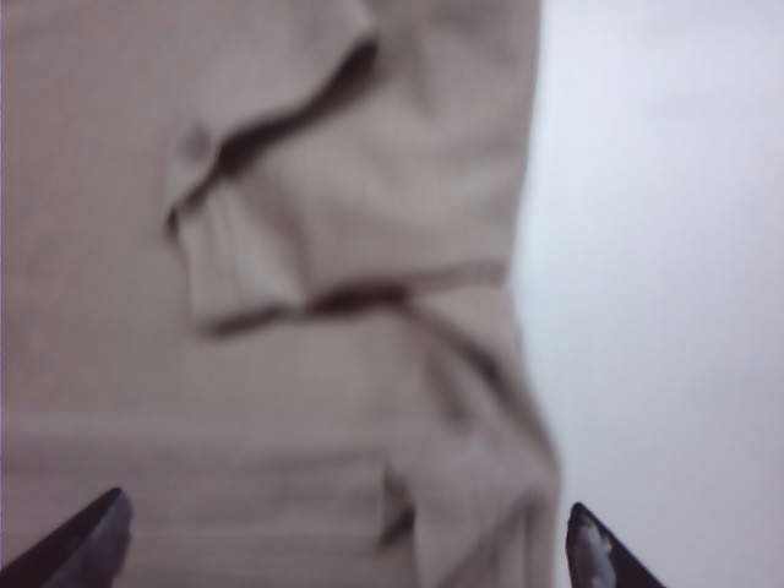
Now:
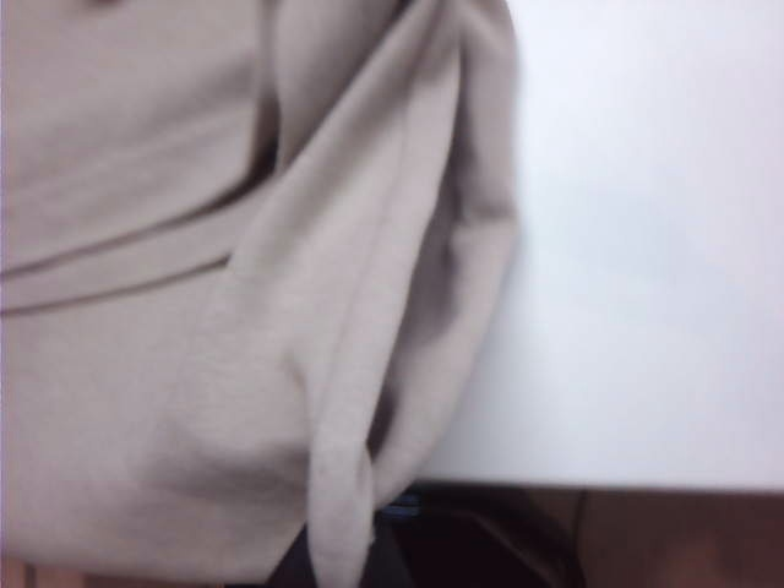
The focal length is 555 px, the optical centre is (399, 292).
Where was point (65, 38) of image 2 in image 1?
[168, 351]
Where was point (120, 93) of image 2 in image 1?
[224, 430]
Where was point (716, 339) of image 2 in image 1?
out of view
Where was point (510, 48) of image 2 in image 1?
[557, 488]
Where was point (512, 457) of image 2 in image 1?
out of view
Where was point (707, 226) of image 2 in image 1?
out of view
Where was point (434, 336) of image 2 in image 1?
out of view
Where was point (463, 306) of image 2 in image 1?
out of view
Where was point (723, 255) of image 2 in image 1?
out of view
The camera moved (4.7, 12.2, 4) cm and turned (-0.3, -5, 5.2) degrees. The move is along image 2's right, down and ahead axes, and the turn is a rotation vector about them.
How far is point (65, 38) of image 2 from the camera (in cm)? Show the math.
Match in image 1: (168, 351)
Lens distortion: small
Corrected for the turn = (168, 351) rotated by (0.3, 5, -5.2) degrees = (229, 364)
Disparity in y = 364 - 38 = 326 px
Pixels from centre = 364 - 292 = 72 px
Depth = (focal length * move down - pixels from centre * move ahead) / disparity = (555 * 12.2 - 72 * 4) / 326 = (6771 - 288) / 326 = 6483 / 326 = 19.9 cm
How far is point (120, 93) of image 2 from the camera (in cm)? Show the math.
Match in image 1: (224, 430)
Lens distortion: small
Corrected for the turn = (224, 430) rotated by (0.3, 5, -5.2) degrees = (289, 437)
Disparity in y = 437 - 93 = 344 px
Pixels from centre = 437 - 292 = 145 px
Depth = (focal length * move down - pixels from centre * move ahead) / disparity = (555 * 12.2 - 145 * 4) / 344 = (6771 - 580) / 344 = 6191 / 344 = 18.0 cm
